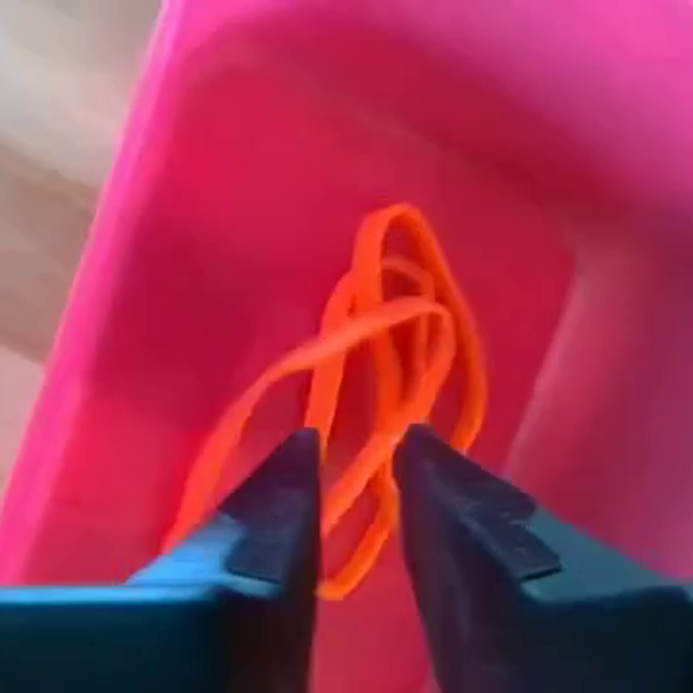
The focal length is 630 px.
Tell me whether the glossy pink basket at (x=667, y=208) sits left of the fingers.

no

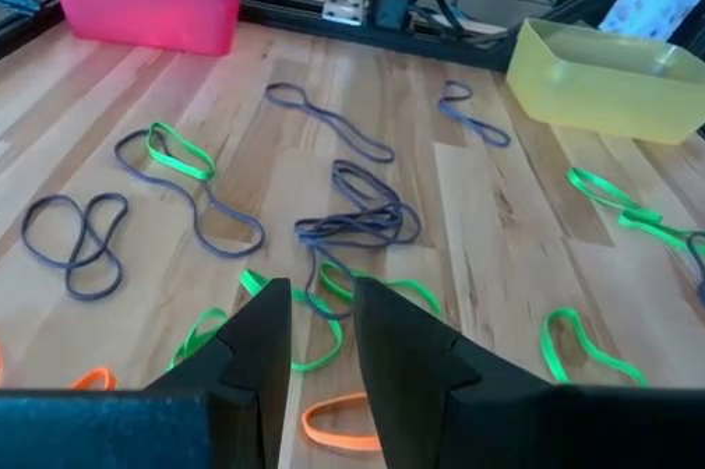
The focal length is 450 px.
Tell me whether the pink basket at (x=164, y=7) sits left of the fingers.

yes

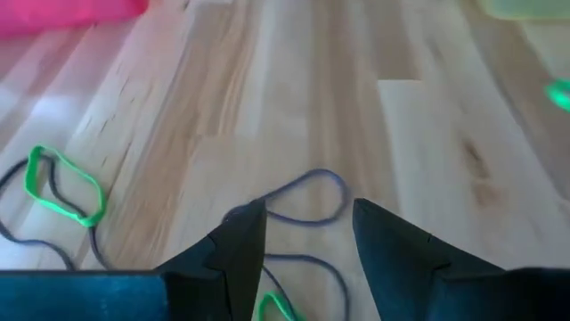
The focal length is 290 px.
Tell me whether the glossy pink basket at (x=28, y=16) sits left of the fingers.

yes

